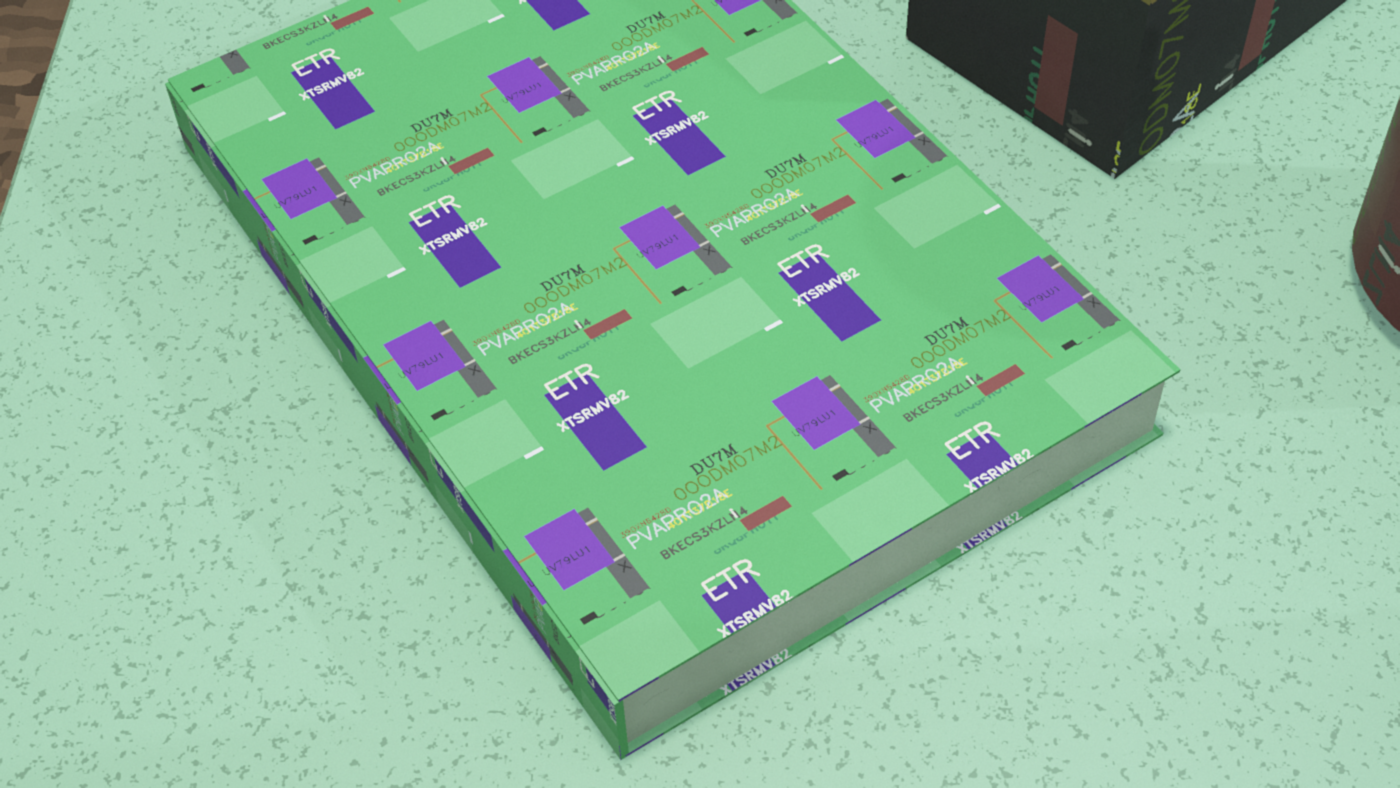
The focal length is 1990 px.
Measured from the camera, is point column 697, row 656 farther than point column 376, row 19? no
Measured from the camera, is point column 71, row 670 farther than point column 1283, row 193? no
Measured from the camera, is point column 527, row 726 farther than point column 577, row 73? no
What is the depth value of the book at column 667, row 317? 43.7 cm
